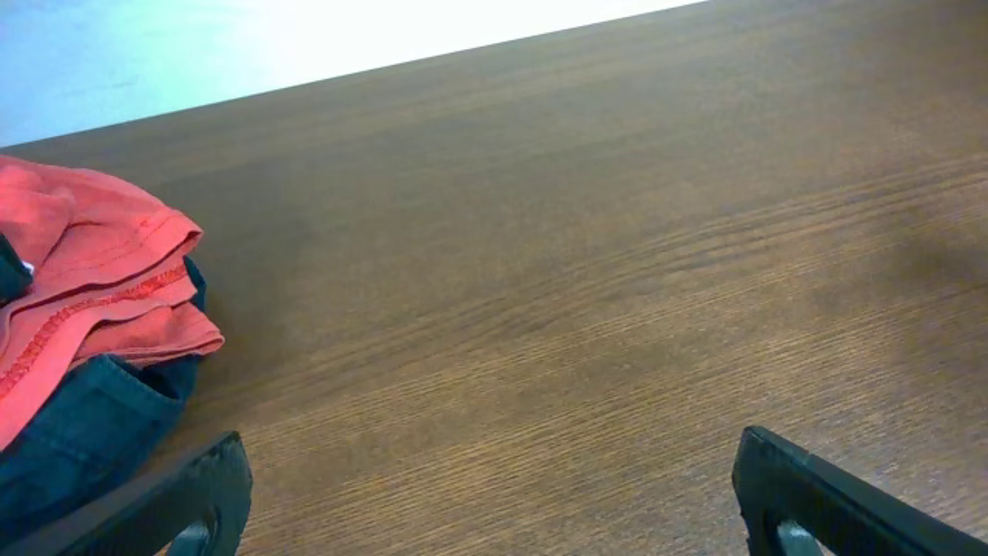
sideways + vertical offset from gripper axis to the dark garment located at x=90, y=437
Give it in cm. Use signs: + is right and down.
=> [-16.0, 7.1]
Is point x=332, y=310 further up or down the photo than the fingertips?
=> Up
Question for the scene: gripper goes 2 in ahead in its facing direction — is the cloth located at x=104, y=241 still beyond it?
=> Yes
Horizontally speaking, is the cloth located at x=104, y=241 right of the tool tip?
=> No
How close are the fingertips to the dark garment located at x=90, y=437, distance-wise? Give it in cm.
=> 19.2
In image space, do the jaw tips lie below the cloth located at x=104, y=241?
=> Yes
